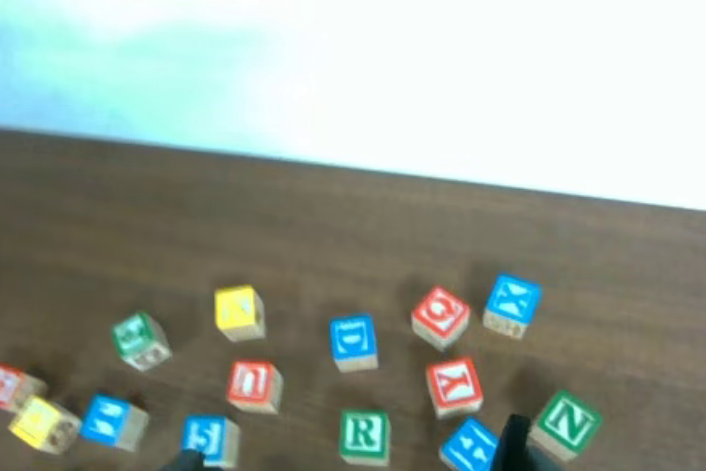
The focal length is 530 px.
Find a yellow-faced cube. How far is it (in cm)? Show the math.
Location: (237, 300)
Edge pixels: (237, 288), (242, 339)
Span in pixels = sqrt((242 - 237)^2 + (339 - 288)^2) = 51 px
Actual span ≈ 4.0 cm
Depth = focal length * actual span / span in pixels = 530 * 4.0 / 51 = 41.6 cm
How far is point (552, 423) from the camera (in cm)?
32.7
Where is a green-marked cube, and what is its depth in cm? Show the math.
Location: (363, 425)
Edge pixels: (364, 412), (364, 463)
Span in pixels = 463 - 412 = 51 px
Actual span ≈ 3.3 cm
Depth = focal length * actual span / span in pixels = 530 * 3.3 / 51 = 34.3 cm
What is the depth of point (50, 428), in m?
0.39
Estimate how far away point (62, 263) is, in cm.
49.2
